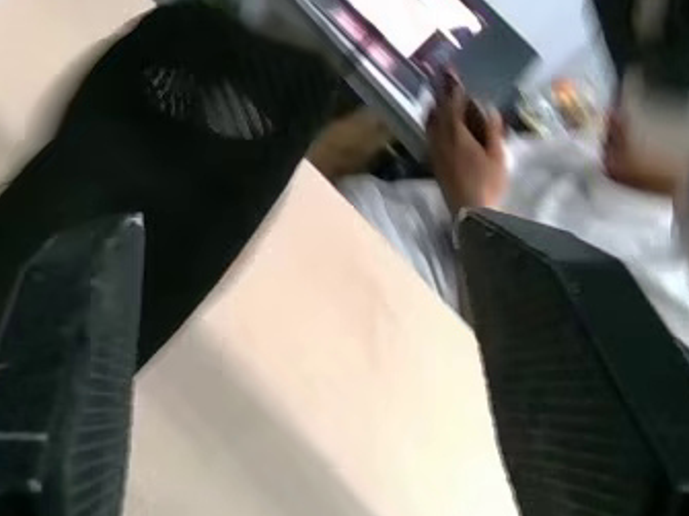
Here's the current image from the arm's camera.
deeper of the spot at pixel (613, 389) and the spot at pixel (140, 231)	the spot at pixel (140, 231)
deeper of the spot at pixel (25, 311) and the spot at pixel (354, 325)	the spot at pixel (354, 325)
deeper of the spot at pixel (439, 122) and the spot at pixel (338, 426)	the spot at pixel (439, 122)
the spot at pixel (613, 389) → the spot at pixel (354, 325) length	46.6 cm
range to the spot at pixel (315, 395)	43.7 cm
